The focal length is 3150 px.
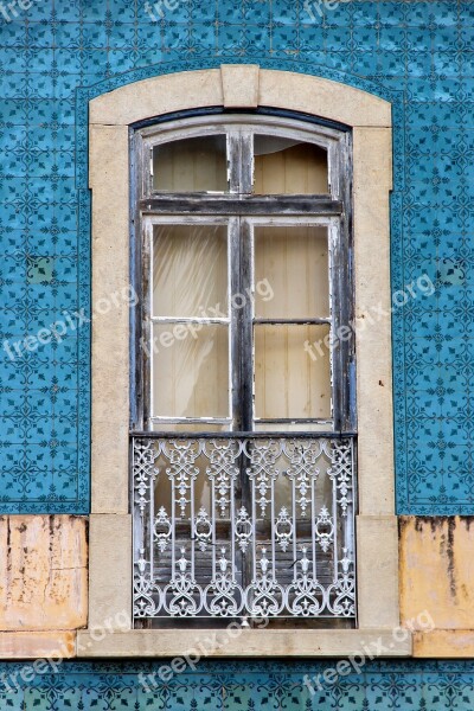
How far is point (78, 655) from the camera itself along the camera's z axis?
1662 centimetres

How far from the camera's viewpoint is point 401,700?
659 inches

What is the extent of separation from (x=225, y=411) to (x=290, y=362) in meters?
0.49

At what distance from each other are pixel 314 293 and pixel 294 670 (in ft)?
7.62

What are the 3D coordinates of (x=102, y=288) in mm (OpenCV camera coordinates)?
(-740, -368, 17359)

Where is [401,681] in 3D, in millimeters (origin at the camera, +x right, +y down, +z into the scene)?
(875, 1740, 16812)

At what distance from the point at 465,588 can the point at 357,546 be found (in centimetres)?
62

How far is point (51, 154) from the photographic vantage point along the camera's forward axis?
1758 cm

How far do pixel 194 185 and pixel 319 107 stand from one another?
87 cm

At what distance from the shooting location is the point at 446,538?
17.0 metres

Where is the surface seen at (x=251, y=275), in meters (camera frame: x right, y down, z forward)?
(0.08, -0.45, 17.70)

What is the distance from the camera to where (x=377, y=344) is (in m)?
17.4

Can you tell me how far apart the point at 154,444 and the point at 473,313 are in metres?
1.92

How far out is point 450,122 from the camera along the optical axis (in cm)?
1778

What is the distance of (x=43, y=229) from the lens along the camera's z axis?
57.2ft

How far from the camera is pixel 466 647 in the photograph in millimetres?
16844

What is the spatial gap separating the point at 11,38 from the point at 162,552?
3078 mm

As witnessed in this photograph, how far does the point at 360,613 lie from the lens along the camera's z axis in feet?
55.4
